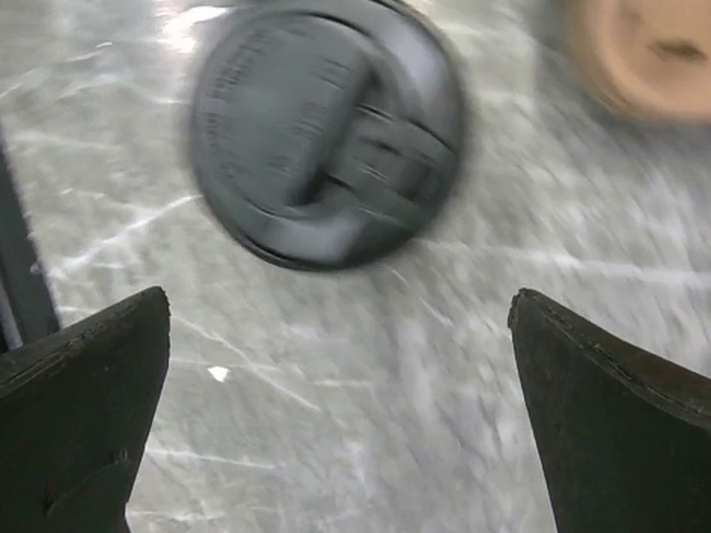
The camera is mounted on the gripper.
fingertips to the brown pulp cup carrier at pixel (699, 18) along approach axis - 14.9 centimeters
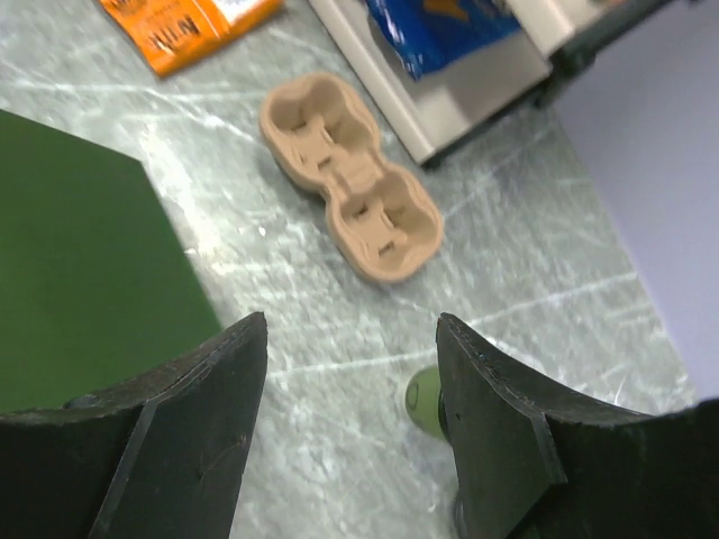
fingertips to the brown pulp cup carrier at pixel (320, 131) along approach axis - 32.4 centimeters
